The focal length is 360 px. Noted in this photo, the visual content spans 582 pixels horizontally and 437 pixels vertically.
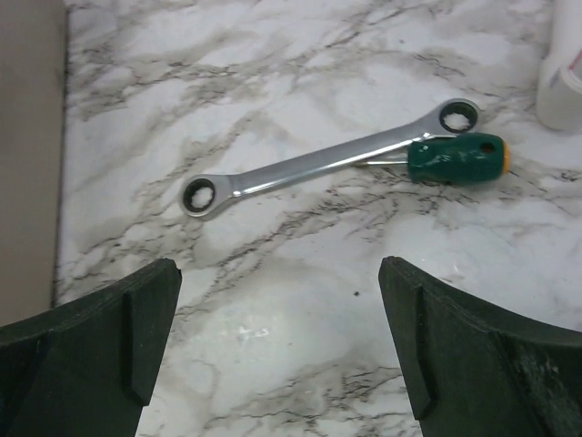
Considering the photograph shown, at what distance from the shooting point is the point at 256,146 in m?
0.293

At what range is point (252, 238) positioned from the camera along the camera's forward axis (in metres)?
0.270

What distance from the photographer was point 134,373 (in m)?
0.107

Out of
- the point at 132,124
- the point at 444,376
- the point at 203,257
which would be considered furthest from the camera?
the point at 132,124

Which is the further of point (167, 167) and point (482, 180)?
point (167, 167)

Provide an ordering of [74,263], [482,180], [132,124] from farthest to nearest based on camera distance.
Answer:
[132,124], [74,263], [482,180]

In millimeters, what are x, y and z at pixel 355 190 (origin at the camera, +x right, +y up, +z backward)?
(45, 22, -263)

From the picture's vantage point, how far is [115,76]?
1.152 feet

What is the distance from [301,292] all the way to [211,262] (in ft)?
0.241

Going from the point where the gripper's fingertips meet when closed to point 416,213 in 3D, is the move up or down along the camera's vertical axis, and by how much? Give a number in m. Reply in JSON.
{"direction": "up", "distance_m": 0.025}

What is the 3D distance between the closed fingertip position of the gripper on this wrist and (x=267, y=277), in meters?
0.112

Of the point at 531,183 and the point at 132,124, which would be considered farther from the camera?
the point at 132,124

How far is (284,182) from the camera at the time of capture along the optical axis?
0.275 meters

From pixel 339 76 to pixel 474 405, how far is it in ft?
0.893

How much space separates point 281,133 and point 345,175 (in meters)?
0.065

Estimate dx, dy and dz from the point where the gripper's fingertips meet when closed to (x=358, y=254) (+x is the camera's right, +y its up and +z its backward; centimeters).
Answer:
(5.2, -0.4, -10.1)

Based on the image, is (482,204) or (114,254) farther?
(114,254)

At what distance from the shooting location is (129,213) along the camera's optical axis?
300mm

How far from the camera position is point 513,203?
0.237 m

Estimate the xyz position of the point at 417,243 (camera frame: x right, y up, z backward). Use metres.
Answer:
(0.085, -0.016, -0.243)

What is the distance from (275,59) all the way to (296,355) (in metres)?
0.246

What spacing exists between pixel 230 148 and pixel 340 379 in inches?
7.64

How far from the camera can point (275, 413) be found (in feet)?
0.757

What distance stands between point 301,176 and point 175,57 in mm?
185

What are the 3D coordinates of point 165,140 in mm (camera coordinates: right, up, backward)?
(-113, 70, -314)

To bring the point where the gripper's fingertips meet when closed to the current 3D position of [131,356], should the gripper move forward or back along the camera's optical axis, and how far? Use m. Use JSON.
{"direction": "back", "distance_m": 0.044}

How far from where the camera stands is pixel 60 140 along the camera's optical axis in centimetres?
33.6
